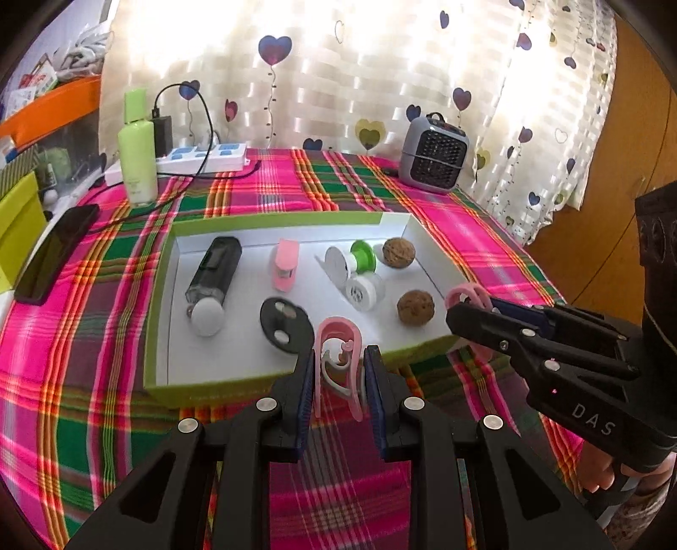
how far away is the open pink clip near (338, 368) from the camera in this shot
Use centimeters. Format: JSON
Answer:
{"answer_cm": 11.7}
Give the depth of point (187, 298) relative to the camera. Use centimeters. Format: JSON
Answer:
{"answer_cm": 16.6}
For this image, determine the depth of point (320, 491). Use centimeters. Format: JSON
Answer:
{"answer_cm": 11.2}
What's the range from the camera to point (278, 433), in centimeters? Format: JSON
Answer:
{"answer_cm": 7.0}
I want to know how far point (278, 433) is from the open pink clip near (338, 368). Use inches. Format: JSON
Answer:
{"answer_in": 2.0}
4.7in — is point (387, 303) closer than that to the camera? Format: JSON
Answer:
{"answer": false}
